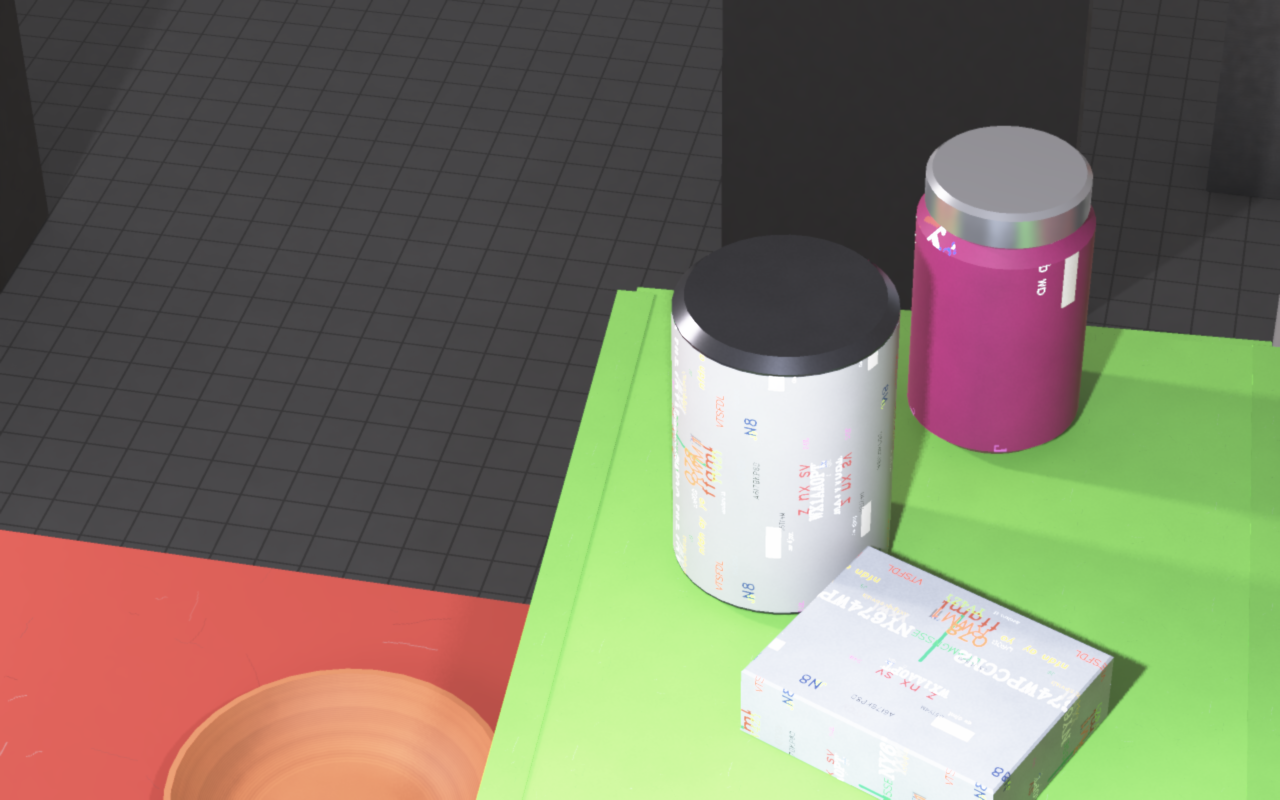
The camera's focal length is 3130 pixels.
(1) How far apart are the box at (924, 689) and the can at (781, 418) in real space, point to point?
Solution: It's about 97 mm.
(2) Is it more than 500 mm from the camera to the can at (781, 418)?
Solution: Yes
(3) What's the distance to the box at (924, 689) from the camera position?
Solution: 984 mm.
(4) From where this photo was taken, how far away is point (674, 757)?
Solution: Its depth is about 1000 mm.
